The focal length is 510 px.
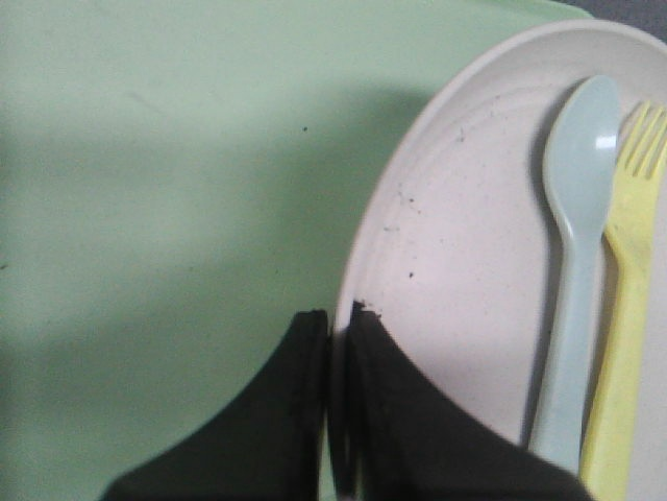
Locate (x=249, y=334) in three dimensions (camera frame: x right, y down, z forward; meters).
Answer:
(-0.035, 0.044, 0.209)

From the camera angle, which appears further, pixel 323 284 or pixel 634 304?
pixel 323 284

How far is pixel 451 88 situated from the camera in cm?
13.5

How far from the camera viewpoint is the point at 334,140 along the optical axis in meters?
0.248

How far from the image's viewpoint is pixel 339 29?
268mm

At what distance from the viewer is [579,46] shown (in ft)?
0.519

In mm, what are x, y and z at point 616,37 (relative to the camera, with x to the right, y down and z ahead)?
(87, -59, 159)

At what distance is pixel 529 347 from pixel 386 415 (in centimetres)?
11.6

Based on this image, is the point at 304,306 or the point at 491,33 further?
the point at 491,33

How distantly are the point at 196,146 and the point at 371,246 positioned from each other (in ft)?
0.373

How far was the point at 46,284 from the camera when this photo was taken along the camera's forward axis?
7.08 inches

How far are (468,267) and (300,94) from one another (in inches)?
5.12

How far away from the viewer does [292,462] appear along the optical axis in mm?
62

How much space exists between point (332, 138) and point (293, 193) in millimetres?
37

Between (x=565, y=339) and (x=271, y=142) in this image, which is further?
(x=271, y=142)

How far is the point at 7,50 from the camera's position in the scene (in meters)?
0.192

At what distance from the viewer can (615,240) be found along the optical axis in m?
0.190

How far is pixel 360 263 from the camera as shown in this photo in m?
0.123

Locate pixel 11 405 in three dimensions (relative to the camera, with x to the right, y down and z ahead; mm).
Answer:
(-104, 58, 167)

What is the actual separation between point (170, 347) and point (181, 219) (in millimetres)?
50

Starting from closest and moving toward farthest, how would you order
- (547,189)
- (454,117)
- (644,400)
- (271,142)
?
(454,117) < (547,189) < (644,400) < (271,142)

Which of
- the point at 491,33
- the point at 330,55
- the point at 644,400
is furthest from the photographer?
the point at 491,33

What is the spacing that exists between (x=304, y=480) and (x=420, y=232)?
94mm
